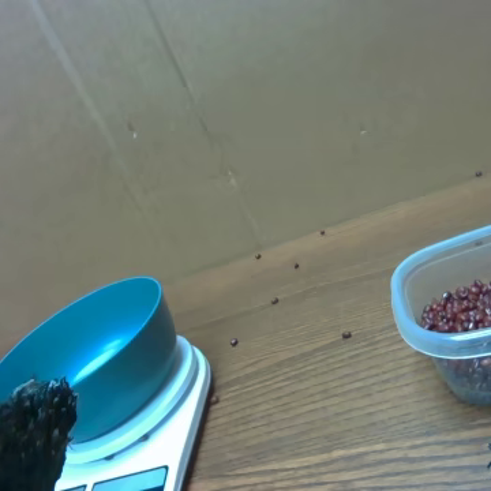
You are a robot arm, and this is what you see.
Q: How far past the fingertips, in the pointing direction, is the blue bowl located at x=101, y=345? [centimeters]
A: 30.0 centimeters
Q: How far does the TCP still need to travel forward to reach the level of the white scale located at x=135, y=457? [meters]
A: 0.169 meters
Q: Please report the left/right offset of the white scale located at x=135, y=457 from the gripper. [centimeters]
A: Left 12.2 centimeters
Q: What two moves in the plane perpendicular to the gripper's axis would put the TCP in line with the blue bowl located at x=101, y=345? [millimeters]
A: Left 199 millimeters, down 216 millimeters
